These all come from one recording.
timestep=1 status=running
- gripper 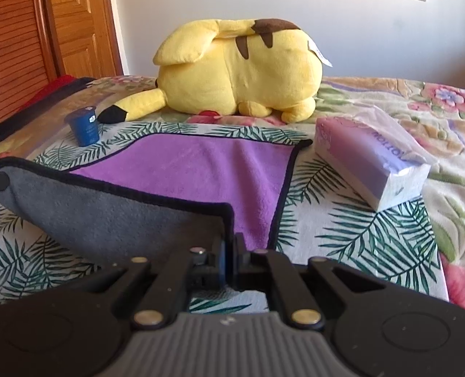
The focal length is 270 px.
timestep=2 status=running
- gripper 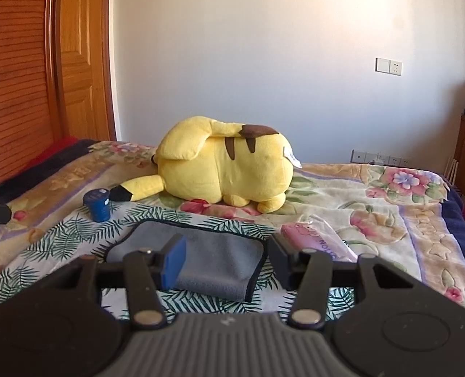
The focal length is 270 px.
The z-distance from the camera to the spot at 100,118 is 1766 mm.
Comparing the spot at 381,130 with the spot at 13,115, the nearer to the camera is the spot at 13,115.
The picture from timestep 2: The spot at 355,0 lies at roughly 1146 mm from the camera.
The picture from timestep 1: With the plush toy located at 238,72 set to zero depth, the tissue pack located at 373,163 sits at -261 mm.
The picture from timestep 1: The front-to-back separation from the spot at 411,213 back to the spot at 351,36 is 913 mm.
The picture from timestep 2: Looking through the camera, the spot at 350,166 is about 888 mm away.
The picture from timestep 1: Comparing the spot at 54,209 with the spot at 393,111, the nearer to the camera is the spot at 54,209.
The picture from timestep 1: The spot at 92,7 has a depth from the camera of 1287 mm.
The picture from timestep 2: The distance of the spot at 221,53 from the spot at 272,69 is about 336 mm.
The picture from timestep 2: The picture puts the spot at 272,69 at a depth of 1483 mm.
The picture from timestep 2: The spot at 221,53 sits 1520 mm from the camera.
